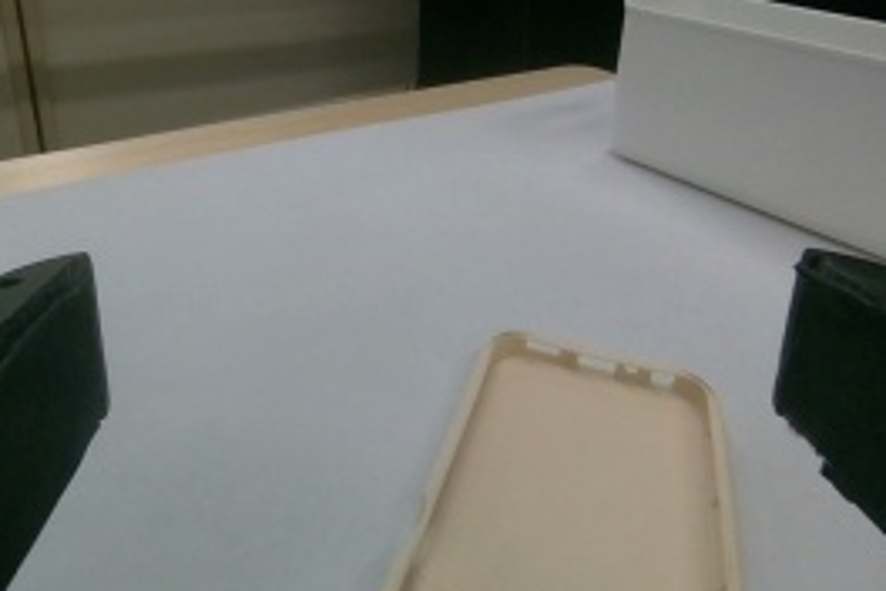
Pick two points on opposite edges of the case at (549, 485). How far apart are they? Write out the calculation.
Actual size ≈ 9.3 cm
Edges: (431, 485), (729, 485)
Apparent size = 729 - 431 = 298 px
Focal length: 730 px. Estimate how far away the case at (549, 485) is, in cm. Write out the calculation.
Distance from the camera = focal length × actual size / apparent size = 730 × 9.3 / 298 = 22.8 cm
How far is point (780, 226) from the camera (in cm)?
38.6
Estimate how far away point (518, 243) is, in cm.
35.7
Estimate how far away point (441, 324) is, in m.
0.293
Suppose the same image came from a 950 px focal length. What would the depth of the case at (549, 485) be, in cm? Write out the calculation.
Distance from the camera = focal length × actual size / apparent size = 950 × 9.3 / 298 = 29.6 cm
